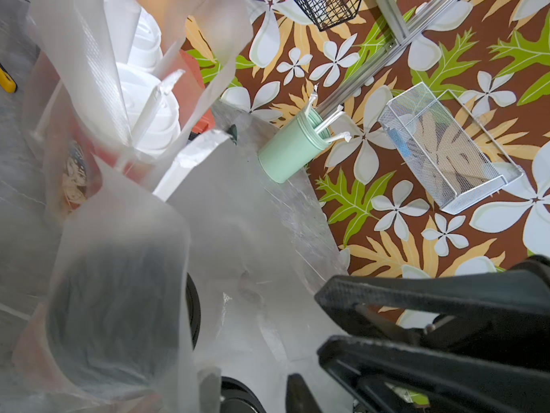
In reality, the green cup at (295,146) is 10 centimeters wide.
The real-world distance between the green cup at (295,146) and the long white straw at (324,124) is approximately 11 centimeters.
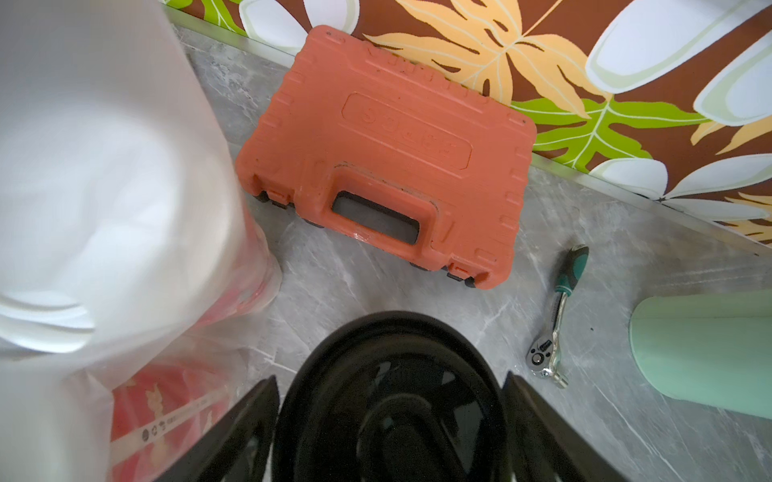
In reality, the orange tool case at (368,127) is 26 centimeters wide.
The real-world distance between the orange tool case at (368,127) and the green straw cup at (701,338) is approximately 36 centimeters.
